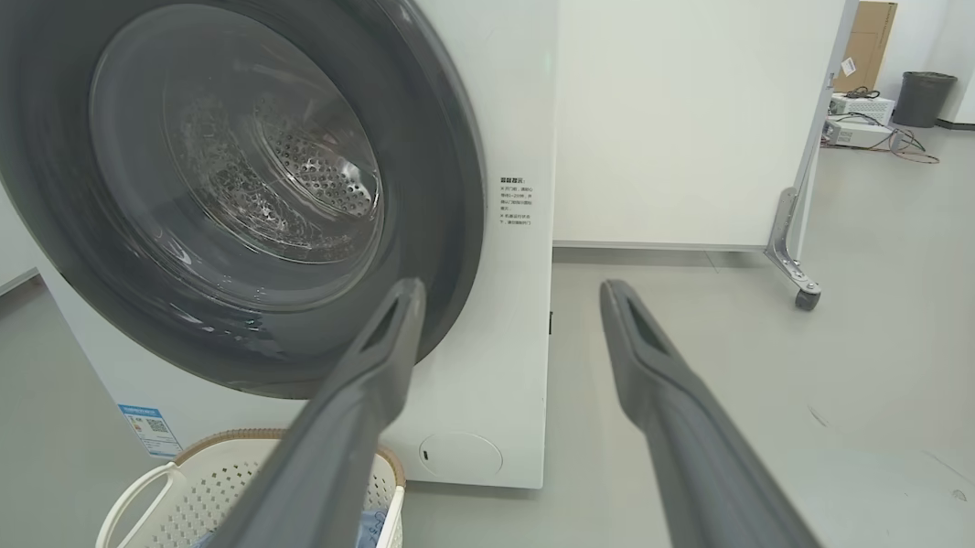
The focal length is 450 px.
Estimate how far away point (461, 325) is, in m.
0.471
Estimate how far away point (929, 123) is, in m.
2.413
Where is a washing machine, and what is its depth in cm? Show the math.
Pixel: (252, 92)
Endpoints: (14, 204), (551, 204)
Apparent span = 551 - 14 = 537 px
Real span ≈ 51.4 cm
Distance = focal length · real span / apparent span = 450 · 51.4 / 537 = 43.1 cm
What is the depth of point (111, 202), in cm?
44.5
